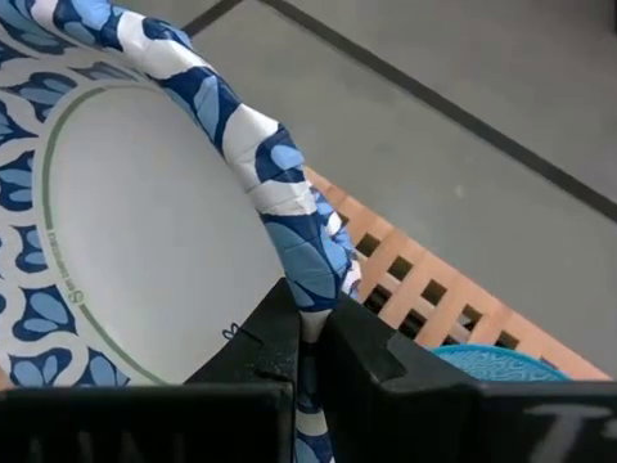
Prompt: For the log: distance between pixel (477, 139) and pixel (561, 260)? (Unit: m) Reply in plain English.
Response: The 3D distance between pixel (477, 139) and pixel (561, 260) comes to 0.52 metres.

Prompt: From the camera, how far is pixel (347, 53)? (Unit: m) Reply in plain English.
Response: The distance from the camera to pixel (347, 53) comes out to 1.77 metres.

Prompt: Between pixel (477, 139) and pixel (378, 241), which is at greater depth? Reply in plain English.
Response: In terms of distance to the camera, between pixel (477, 139) and pixel (378, 241) the larger belongs to pixel (477, 139).

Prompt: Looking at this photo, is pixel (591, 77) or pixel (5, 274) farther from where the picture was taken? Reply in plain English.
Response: Measured from the camera, the farther of pixel (591, 77) and pixel (5, 274) is pixel (591, 77).

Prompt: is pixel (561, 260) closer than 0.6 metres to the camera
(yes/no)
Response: no

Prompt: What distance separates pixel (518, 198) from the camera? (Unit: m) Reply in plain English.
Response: The z-distance from the camera to pixel (518, 198) is 1.55 metres.

